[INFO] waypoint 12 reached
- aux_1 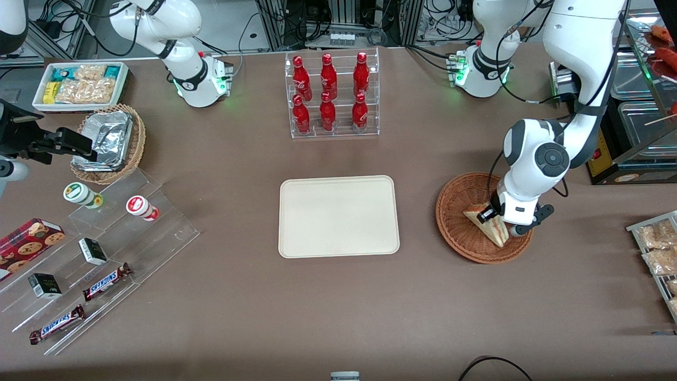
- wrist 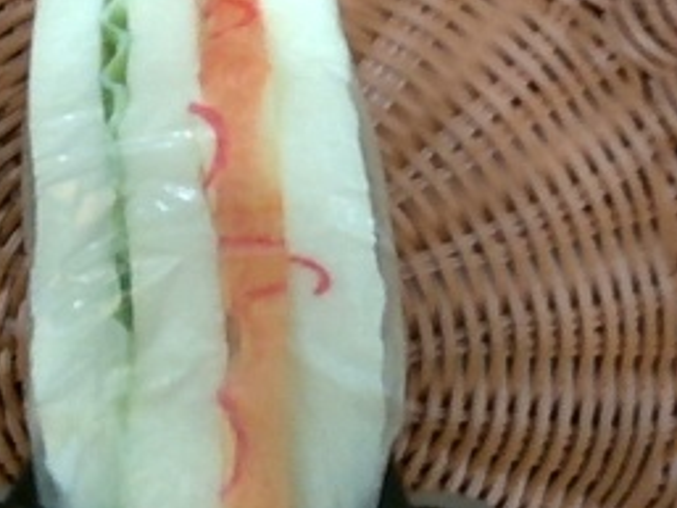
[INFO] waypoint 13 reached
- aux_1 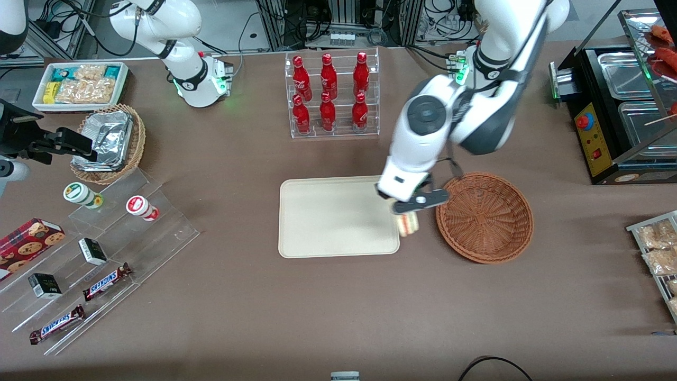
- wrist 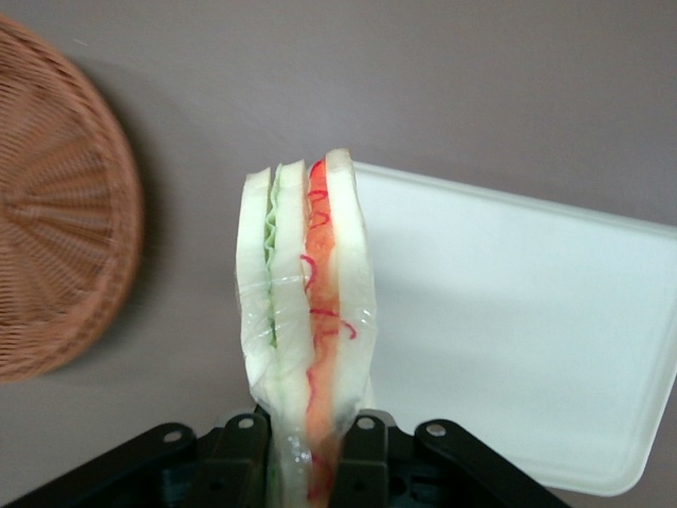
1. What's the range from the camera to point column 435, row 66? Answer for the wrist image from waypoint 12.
Somewhere near 0.210 metres.
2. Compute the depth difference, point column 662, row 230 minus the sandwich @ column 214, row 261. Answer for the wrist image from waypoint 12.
Approximately 0.084 metres.
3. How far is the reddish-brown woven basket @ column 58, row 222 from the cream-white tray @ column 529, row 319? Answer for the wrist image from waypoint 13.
About 0.432 metres apart.
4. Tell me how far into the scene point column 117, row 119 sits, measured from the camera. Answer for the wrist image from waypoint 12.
I'd estimate 0.145 metres.
